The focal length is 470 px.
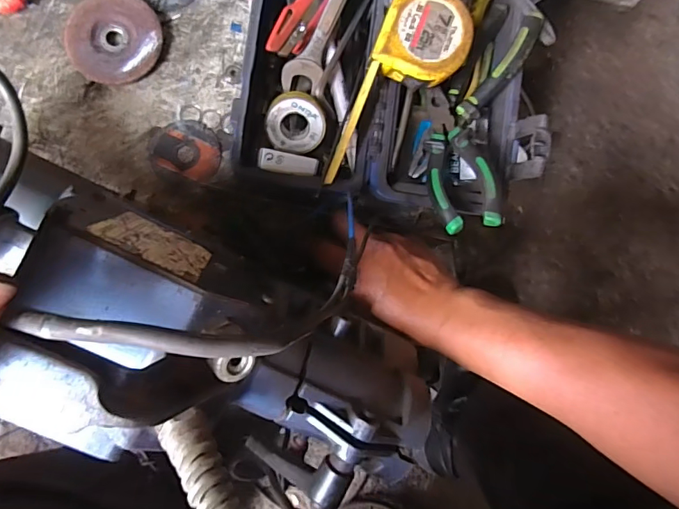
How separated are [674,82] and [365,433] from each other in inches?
35.41

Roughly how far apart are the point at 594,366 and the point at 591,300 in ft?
1.808

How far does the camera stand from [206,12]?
0.450 metres

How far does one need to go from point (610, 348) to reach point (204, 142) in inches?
14.49

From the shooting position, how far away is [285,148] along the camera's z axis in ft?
1.399

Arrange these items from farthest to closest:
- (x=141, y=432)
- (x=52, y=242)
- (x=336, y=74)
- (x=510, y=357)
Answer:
(x=336, y=74) → (x=510, y=357) → (x=141, y=432) → (x=52, y=242)

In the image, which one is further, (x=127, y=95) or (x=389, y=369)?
(x=127, y=95)

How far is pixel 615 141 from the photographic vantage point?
0.820 metres

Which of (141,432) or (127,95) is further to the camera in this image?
(127,95)

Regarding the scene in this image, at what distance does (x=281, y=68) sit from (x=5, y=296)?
31.5 cm

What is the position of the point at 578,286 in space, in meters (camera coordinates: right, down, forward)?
(0.387, 0.048, 0.807)

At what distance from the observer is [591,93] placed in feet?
2.667

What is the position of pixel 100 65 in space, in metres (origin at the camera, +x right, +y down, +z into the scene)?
(-0.229, -0.181, 0.423)

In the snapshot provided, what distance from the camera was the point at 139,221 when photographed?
0.304 m

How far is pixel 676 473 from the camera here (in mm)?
285

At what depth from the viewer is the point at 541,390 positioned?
339mm

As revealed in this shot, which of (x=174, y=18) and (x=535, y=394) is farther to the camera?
(x=174, y=18)

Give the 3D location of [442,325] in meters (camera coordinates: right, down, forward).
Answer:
(0.079, 0.054, 0.381)

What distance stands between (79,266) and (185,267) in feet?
0.180

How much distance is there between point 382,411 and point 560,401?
0.119 m

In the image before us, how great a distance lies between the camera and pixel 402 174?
0.422 metres

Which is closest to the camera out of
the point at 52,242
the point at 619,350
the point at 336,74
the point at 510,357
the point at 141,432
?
the point at 52,242

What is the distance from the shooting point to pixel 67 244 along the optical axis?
0.230 metres
